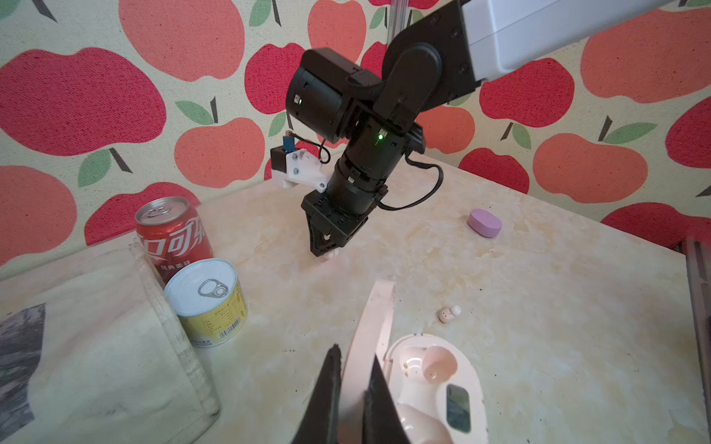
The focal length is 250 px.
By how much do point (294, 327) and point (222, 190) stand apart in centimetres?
38.3

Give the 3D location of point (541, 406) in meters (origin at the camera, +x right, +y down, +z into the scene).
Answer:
(0.196, 0.182, 0.255)

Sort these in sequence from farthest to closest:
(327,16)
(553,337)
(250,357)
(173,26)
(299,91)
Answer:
1. (327,16)
2. (173,26)
3. (553,337)
4. (250,357)
5. (299,91)

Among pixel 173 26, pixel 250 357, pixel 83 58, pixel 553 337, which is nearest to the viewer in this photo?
pixel 250 357

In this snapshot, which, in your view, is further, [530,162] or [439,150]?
[439,150]

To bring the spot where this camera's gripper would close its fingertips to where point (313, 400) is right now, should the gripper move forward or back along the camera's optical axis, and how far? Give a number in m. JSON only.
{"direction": "back", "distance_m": 0.027}

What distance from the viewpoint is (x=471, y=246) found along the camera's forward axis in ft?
1.442

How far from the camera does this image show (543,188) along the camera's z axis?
2.008 ft

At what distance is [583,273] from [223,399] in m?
0.530

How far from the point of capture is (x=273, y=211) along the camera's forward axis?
496mm

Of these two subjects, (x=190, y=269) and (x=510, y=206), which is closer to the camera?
(x=190, y=269)

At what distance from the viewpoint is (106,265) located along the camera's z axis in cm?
32.5

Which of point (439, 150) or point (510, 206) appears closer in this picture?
point (510, 206)

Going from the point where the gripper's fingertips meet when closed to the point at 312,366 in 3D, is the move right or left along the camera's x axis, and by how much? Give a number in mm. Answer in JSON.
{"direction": "left", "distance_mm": 42}

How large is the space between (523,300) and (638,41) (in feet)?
1.562

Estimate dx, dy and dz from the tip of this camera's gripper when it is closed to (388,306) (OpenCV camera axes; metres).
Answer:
(0.015, -0.017, 0.005)

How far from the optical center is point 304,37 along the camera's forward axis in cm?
56.9

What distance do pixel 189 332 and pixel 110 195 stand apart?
0.331 m

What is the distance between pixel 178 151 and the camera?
0.479m

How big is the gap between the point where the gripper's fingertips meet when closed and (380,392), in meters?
0.026

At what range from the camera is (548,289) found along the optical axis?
1.220 feet

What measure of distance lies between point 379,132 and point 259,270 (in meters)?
0.281

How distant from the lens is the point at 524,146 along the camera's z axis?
2.004 feet

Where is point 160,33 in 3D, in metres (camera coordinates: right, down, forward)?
(-0.307, -0.278, 0.401)

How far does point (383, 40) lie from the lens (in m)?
0.732

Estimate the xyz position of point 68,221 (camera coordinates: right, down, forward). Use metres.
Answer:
(-0.461, 0.006, 0.406)

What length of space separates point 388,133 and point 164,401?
297 mm
